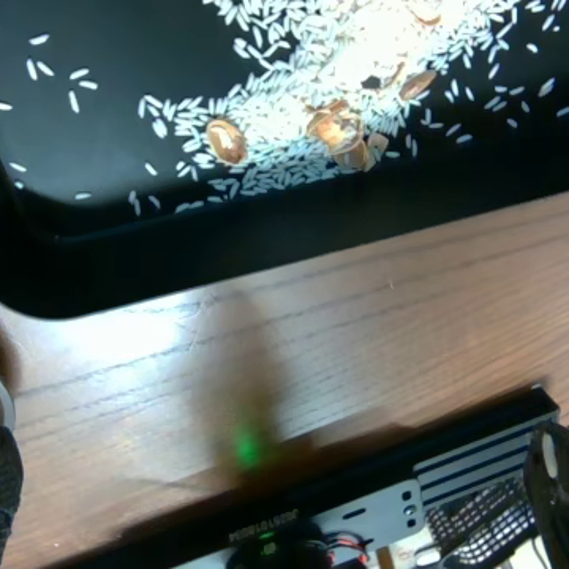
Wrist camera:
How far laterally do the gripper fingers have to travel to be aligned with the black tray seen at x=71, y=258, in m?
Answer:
0.076 m to the left or so.
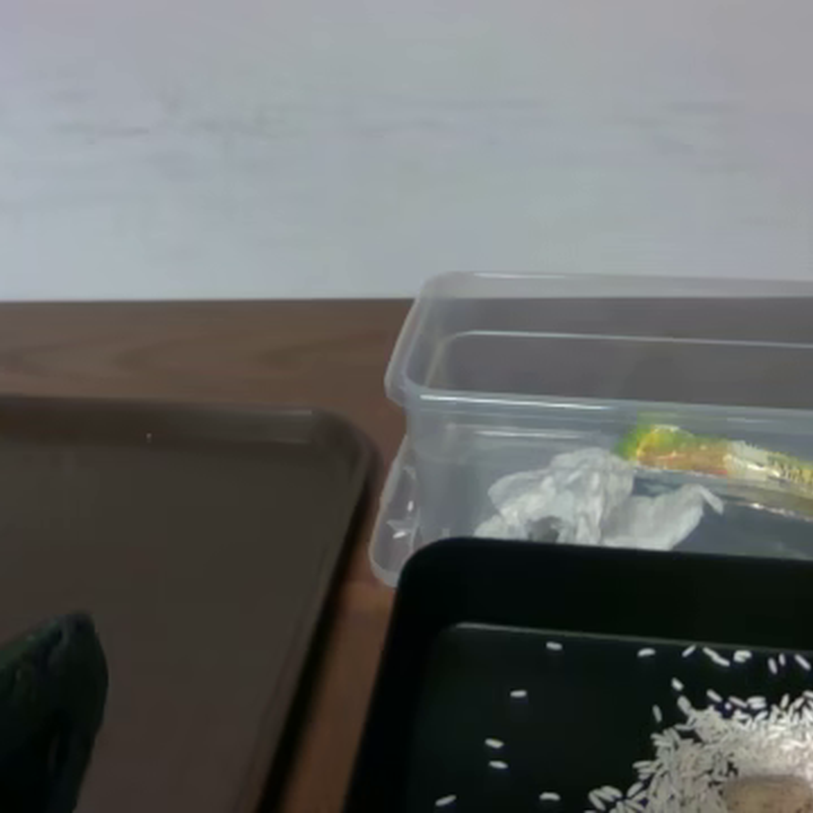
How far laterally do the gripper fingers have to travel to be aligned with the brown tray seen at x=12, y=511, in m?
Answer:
0.229 m to the left or so.
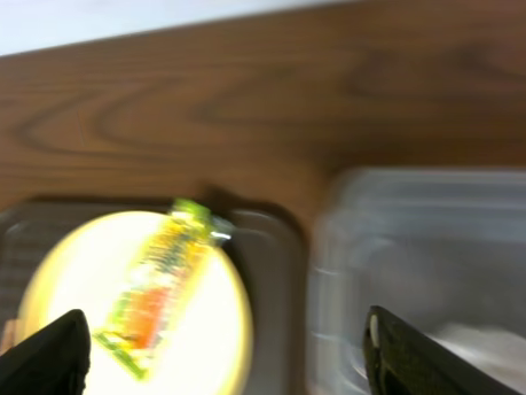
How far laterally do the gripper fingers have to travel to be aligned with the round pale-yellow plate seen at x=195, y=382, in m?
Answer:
0.018 m to the left or so.
